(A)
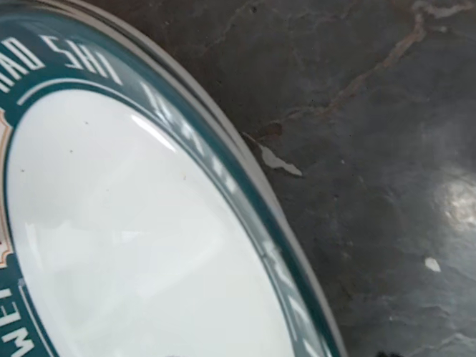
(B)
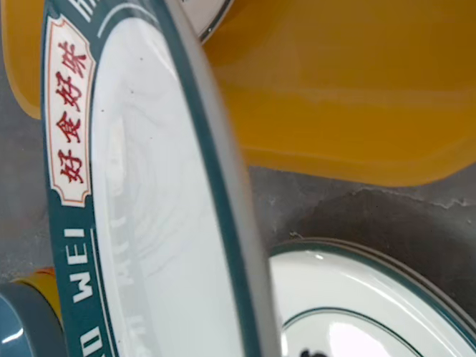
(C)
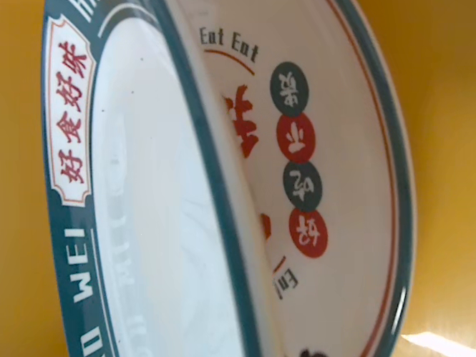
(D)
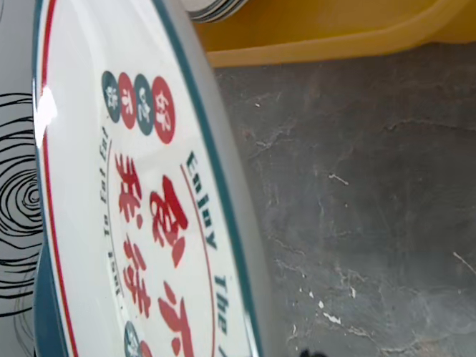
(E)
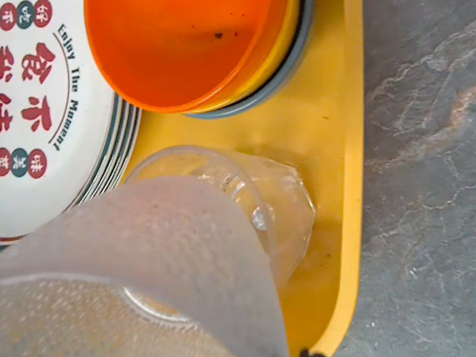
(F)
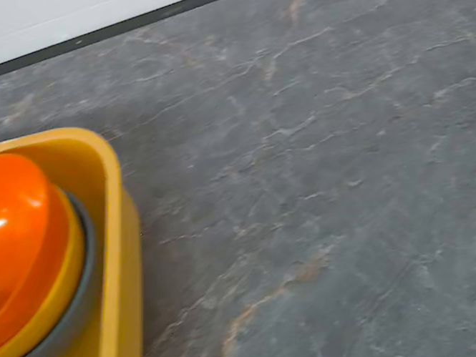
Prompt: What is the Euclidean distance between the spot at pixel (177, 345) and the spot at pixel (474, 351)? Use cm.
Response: 17 centimetres

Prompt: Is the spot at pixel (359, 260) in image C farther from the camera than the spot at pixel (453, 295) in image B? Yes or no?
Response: No

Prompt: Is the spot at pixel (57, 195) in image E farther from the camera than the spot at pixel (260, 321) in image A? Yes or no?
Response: Yes

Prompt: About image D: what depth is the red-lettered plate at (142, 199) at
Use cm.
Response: 16 centimetres

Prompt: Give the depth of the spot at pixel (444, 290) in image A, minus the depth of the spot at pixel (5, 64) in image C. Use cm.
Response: -10 centimetres

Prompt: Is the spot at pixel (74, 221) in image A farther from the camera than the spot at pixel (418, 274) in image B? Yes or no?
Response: No

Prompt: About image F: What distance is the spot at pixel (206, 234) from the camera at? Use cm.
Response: 35 centimetres

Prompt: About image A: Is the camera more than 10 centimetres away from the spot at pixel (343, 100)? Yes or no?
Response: Yes

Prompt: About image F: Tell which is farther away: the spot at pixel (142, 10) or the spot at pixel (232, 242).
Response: The spot at pixel (142, 10)

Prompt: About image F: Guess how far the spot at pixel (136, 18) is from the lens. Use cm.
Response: 50 centimetres

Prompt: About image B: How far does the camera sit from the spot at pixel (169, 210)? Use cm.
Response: 16 centimetres

